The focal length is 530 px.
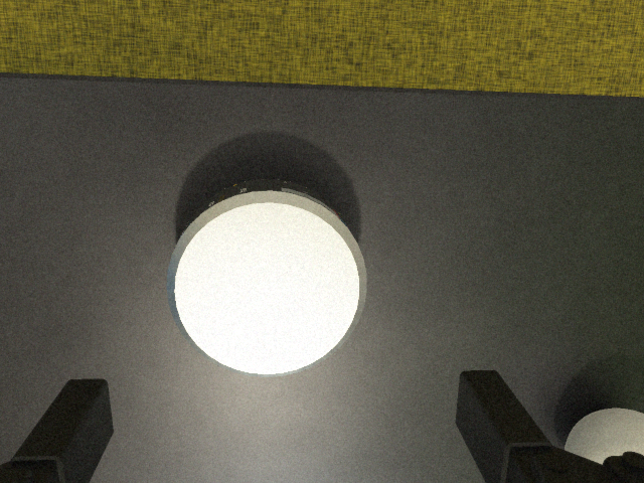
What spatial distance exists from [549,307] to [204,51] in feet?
2.287

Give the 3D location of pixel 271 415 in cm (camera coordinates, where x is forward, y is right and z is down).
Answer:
(27.7, -2.7, 9.2)

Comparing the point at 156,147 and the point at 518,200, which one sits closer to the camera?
the point at 156,147

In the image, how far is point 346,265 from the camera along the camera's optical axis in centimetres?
21.9

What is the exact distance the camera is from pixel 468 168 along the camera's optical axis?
24.9cm

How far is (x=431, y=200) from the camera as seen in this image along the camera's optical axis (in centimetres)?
25.2

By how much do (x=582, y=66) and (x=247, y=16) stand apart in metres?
0.551

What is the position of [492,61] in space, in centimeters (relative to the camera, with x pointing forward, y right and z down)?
(86.3, 27.6, -29.1)

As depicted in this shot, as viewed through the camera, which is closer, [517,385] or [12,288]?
[12,288]

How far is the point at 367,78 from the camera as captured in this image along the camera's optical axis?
2.788 feet

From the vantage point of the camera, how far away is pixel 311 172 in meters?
0.242

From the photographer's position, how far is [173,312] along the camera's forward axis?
22.1cm

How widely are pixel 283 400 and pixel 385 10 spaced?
71.4cm

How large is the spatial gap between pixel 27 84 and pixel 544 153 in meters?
0.232

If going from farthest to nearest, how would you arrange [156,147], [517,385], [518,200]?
[517,385], [518,200], [156,147]

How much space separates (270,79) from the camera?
835mm

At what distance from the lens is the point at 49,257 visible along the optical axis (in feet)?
0.790
